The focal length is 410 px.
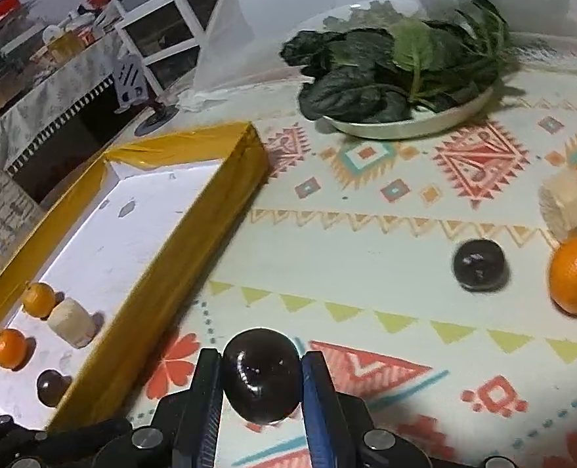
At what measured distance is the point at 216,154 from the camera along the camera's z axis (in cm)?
37.5

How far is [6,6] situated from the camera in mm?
1227

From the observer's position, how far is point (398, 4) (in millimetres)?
479

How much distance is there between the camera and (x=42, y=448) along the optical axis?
0.144 meters

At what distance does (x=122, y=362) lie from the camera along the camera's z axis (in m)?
0.218

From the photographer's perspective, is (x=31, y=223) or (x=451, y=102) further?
(x=31, y=223)

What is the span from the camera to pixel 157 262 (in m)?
0.241

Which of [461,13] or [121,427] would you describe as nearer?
[121,427]

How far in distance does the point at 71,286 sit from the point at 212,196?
17.3cm

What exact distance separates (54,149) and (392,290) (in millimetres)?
1793

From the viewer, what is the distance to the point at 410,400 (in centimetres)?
16.6

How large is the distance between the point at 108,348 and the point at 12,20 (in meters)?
1.848

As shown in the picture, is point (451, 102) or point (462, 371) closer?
point (462, 371)

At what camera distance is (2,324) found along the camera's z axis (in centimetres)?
33.1

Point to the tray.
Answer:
(197, 225)

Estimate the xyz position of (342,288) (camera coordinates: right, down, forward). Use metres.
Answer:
(0.031, 0.031, 0.227)

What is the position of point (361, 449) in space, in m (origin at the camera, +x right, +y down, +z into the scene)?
(0.016, 0.045, 0.075)

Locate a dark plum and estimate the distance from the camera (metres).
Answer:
[263, 385], 0.104 metres

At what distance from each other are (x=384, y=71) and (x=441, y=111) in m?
0.054
